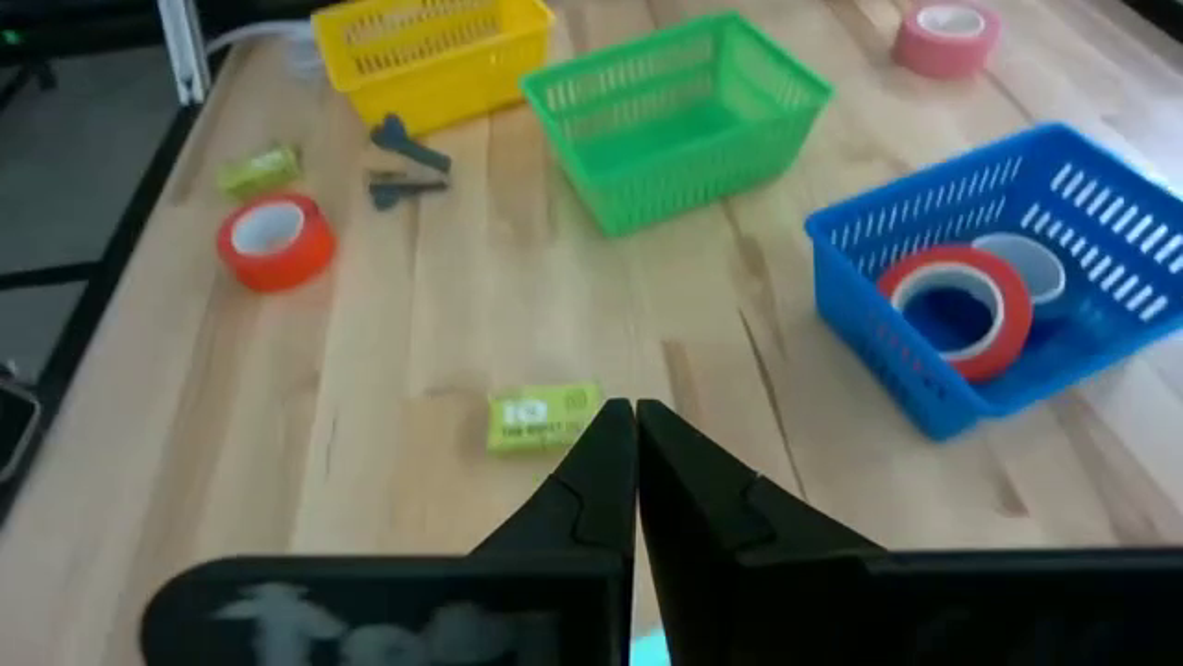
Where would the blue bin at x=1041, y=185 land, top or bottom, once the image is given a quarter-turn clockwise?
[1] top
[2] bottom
2
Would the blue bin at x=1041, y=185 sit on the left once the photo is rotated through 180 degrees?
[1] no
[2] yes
2
